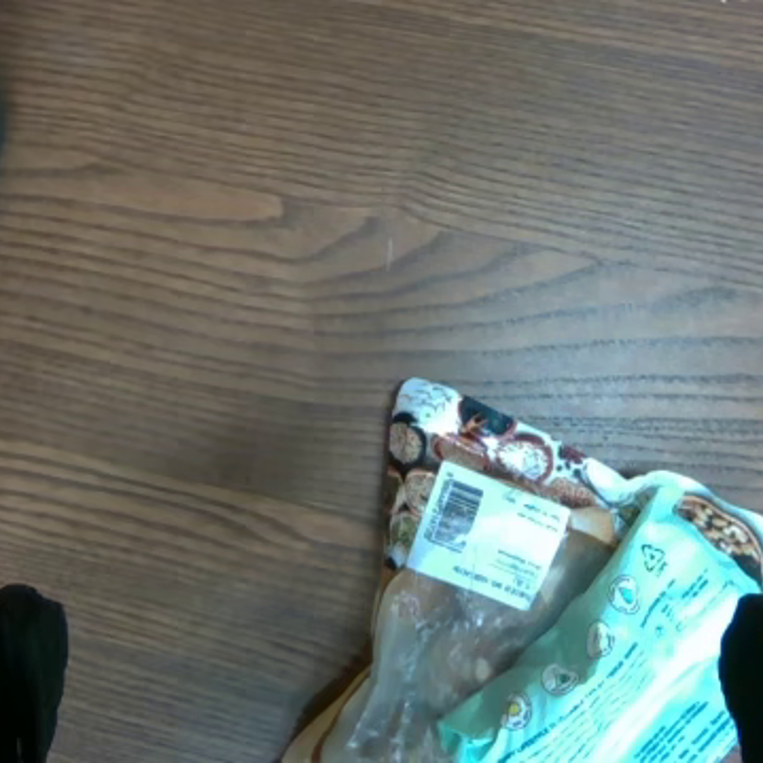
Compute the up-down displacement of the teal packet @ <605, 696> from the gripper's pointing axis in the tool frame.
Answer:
11.6 cm down.
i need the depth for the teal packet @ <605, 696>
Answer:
22.1 cm.
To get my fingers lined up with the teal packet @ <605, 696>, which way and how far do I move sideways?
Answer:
7.2 cm to the right.
